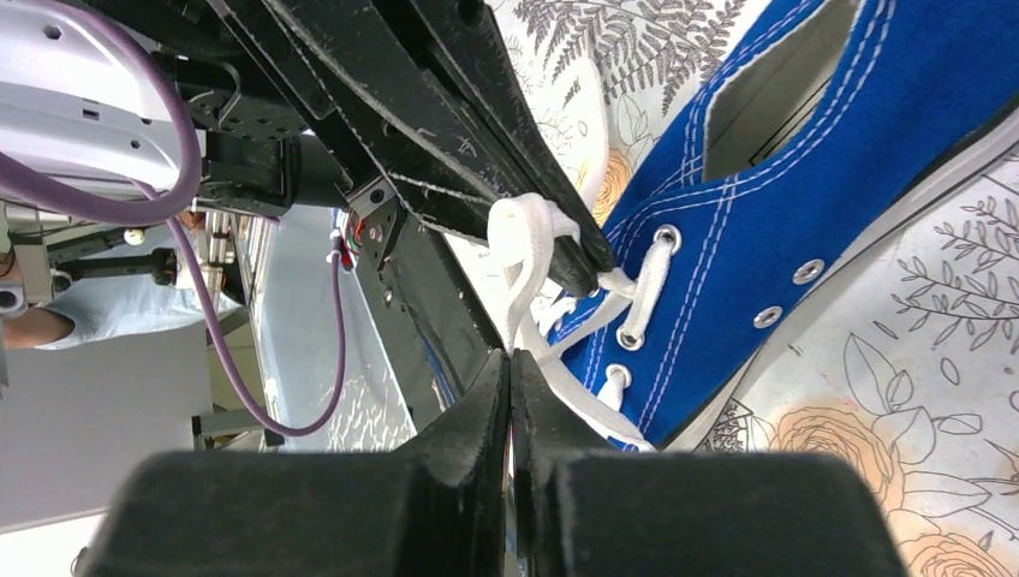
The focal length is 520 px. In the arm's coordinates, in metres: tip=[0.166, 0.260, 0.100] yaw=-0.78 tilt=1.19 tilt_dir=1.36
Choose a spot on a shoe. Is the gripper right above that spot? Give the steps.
Shoe: pixel (826, 120)
Where the gripper would land: (613, 350)
Offset right in the image: about 0.070 m
Offset up in the image: about 0.055 m
Image right, in the arm's axes = (cos(yaw), sin(yaw)) = (cos(-0.78), sin(-0.78)) = (0.711, -0.703)
Image up, in the arm's axes = (-sin(yaw), cos(yaw)) = (0.703, 0.711)
Move = offset right * image right + offset up * image up = 0.070 * (0.711, -0.703) + 0.055 * (0.703, 0.711) = (0.088, -0.010) m
Goal = tip + move = (0.166, 0.260) + (0.088, -0.010) = (0.254, 0.250) m
Distance to move = sqrt(0.088^2 + (-0.010)^2) = 0.089 m
Lined up (within 0.02 m)? 0.089 >= 0.02, so no
